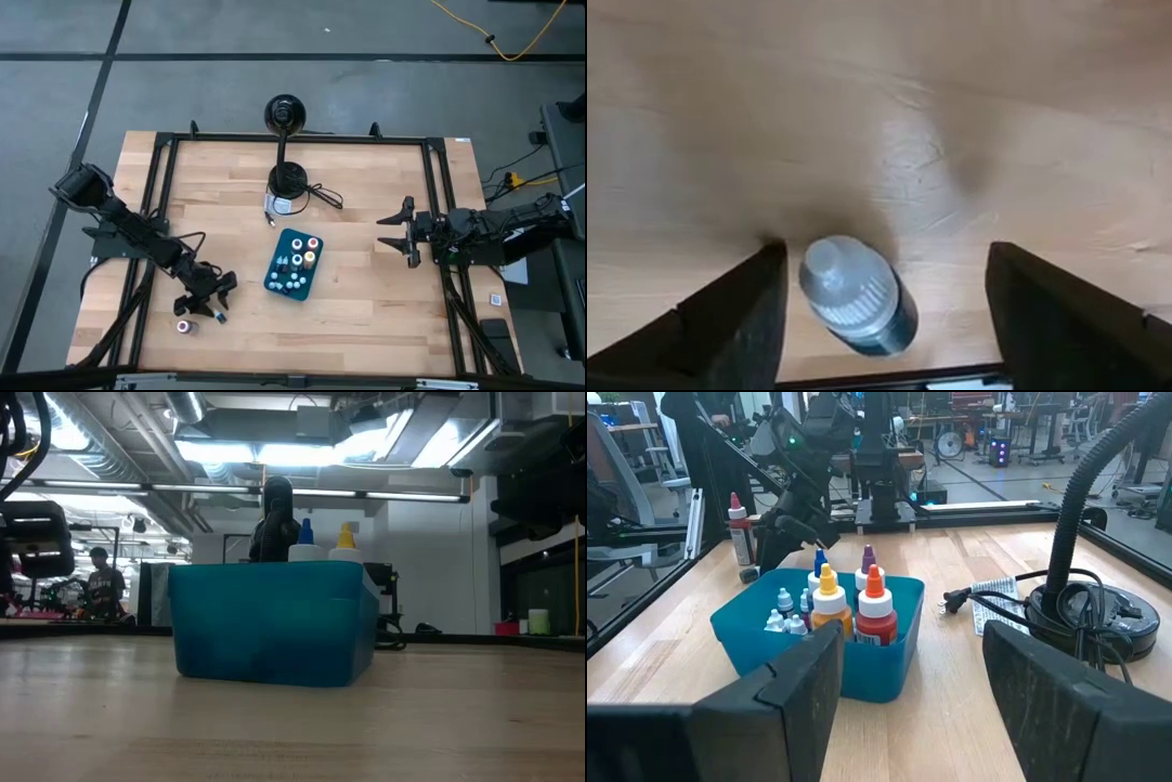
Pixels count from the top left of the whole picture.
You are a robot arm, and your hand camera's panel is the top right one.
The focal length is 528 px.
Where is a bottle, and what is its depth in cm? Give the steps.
Location: (854, 297)
Edge pixels: (825, 323), (893, 266)
Span in pixels = sqrt((893 - 825)^2 + (323 - 266)^2) = 89 px
Actual span: about 1.7 cm
Depth = focal length * actual span / span in pixels = 528 * 1.7 / 89 = 10.1 cm
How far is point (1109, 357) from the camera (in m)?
0.065
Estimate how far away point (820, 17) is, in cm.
5.8
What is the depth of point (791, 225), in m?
0.098
